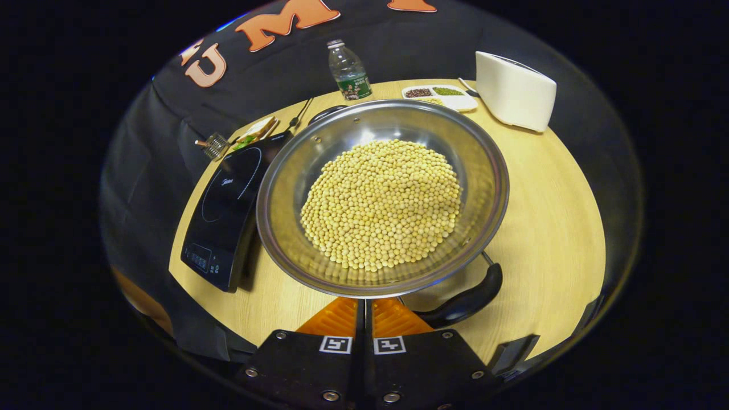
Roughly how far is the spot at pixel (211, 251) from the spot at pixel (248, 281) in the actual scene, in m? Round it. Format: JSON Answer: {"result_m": 0.08}
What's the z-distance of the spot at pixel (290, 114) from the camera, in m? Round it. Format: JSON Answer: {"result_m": 0.48}
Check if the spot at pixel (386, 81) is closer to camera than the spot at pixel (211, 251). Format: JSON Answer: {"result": false}
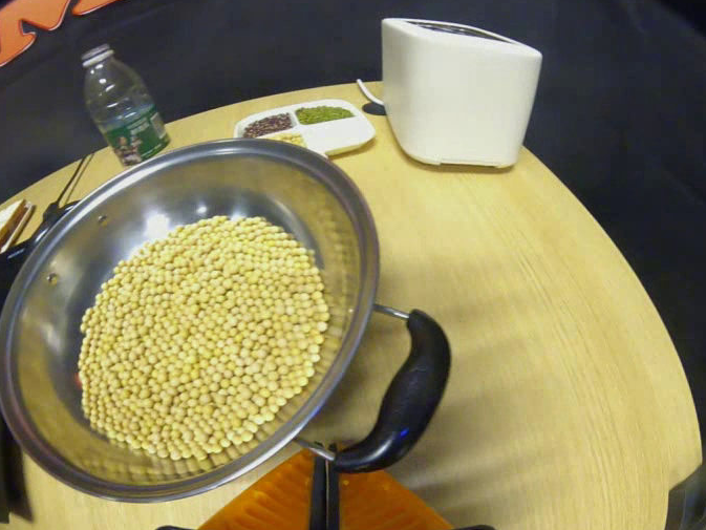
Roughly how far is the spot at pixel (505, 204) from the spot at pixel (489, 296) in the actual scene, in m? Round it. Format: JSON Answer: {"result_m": 0.12}
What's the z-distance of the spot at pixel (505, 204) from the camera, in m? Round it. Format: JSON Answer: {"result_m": 0.28}
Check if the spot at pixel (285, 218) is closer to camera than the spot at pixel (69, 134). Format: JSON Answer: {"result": true}
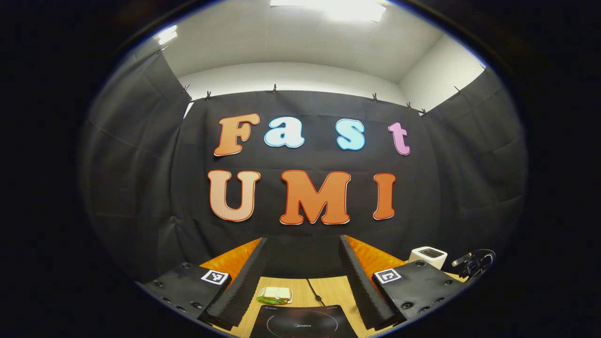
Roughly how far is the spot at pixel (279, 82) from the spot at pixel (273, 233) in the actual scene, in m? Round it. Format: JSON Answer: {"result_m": 2.37}
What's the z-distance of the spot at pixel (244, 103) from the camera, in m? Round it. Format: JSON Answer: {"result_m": 1.04}
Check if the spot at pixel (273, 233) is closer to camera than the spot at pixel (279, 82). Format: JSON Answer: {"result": true}
